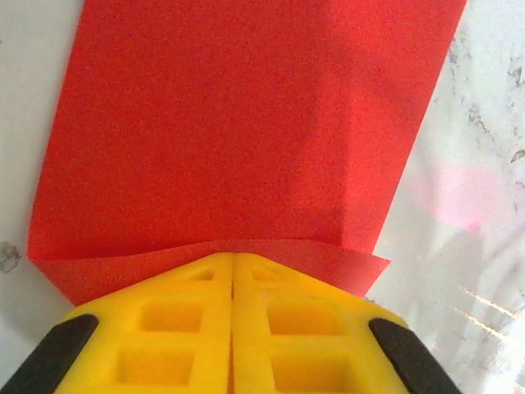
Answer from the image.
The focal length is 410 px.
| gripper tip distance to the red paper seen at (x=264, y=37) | 5 centimetres |
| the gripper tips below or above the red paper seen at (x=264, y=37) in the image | below |
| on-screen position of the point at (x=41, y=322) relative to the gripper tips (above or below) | below |
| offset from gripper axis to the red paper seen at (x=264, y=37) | right by 1 centimetre, then up by 5 centimetres |
